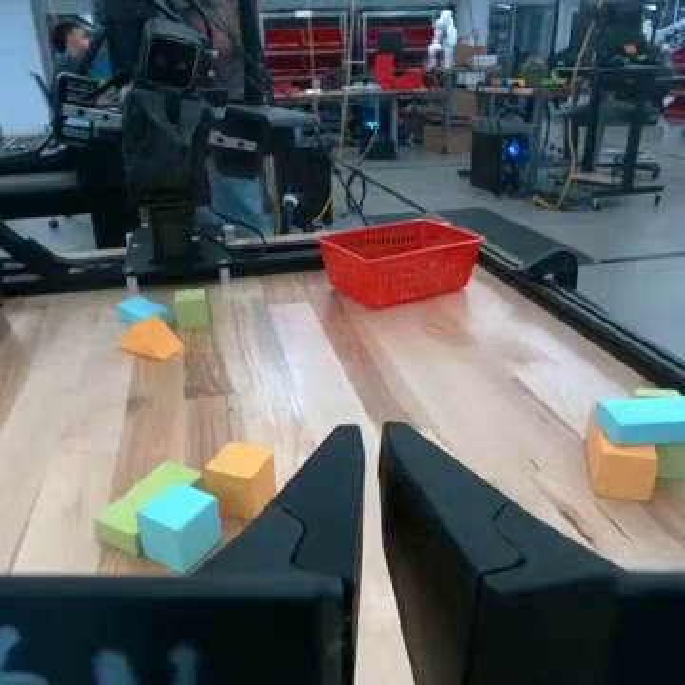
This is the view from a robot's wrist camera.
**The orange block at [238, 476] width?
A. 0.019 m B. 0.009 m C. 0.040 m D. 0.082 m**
C

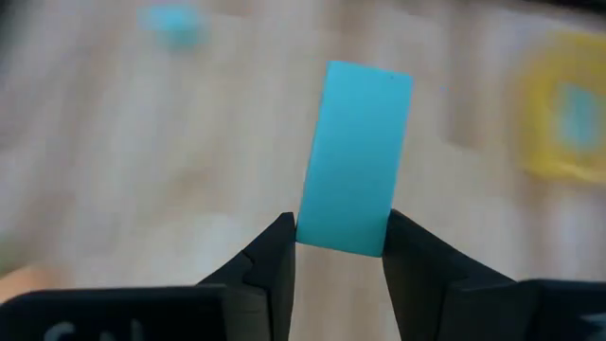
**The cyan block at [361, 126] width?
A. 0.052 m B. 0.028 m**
B

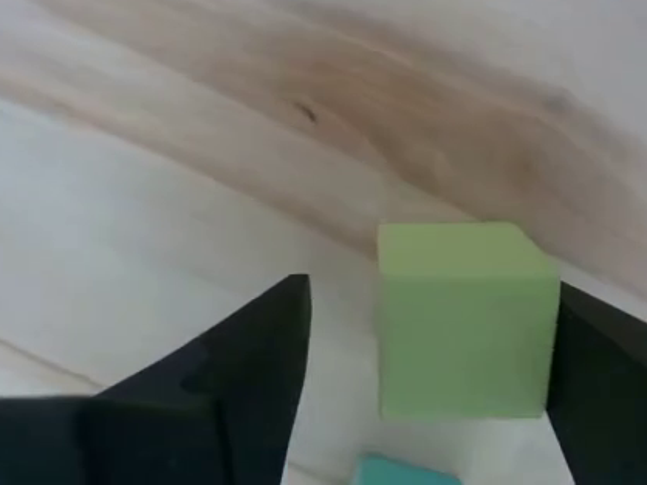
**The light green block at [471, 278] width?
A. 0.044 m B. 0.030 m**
B

